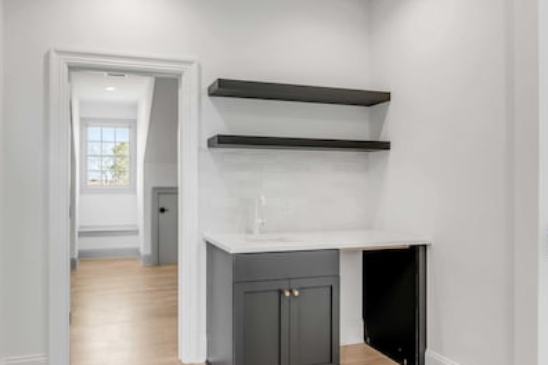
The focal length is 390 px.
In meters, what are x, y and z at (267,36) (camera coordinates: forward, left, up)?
(2.91, 0.06, 1.07)

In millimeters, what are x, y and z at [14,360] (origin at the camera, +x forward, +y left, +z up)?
(2183, 1577, -1084)

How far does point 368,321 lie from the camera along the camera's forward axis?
10.3 feet

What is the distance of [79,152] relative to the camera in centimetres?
594

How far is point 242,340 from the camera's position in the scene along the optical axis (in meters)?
2.20

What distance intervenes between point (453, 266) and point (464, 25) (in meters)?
1.41

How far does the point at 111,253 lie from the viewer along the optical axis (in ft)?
19.6

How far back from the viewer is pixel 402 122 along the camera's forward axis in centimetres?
295

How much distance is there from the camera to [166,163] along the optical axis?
18.3ft

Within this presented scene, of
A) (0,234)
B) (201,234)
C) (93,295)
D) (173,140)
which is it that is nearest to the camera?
(0,234)

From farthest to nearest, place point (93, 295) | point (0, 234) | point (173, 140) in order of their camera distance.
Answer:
point (173, 140) → point (93, 295) → point (0, 234)

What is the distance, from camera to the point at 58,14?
2.31 meters

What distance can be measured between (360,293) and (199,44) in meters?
2.21

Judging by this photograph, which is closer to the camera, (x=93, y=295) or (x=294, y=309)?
(x=294, y=309)

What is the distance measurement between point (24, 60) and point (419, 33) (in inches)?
101

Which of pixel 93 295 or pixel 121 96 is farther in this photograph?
pixel 121 96

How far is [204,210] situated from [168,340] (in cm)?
109

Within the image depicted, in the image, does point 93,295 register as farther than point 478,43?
Yes

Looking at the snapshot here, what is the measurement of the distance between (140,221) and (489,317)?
4696 millimetres

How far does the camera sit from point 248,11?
2.85 m

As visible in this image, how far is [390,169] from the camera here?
3028 mm

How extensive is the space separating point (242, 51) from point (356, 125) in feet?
3.45

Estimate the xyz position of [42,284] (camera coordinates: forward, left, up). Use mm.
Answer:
(2267, 1447, -636)
